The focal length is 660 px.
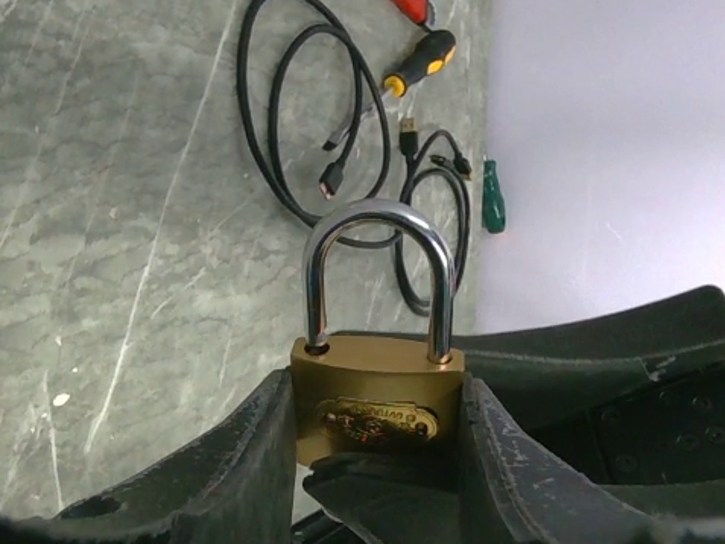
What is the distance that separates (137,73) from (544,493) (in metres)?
0.329

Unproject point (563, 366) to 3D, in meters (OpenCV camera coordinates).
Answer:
(0.054, 0.026, 0.172)

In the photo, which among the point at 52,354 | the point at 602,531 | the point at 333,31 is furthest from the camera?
the point at 333,31

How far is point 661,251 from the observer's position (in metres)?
0.692

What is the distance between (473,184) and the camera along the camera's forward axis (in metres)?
0.722

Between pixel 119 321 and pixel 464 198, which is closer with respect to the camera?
pixel 119 321

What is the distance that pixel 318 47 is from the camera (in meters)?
0.471

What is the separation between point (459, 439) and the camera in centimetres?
12.9

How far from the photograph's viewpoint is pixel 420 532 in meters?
0.147

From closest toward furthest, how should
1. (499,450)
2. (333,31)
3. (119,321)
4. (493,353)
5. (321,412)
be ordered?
(499,450)
(321,412)
(493,353)
(119,321)
(333,31)

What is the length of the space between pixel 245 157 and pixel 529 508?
370mm

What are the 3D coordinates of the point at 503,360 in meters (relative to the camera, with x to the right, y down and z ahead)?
(0.037, 0.023, 0.169)

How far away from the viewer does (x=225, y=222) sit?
409mm

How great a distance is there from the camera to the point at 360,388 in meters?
0.136

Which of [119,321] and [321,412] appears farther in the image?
[119,321]

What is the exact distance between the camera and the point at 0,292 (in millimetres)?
297

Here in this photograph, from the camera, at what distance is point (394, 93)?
0.542 m

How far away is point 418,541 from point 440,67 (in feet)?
1.638

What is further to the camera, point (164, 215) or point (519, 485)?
point (164, 215)

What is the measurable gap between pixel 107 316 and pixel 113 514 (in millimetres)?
287

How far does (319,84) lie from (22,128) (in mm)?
223

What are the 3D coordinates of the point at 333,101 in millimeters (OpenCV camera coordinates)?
(-20, -124, 491)

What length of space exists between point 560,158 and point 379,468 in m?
0.676
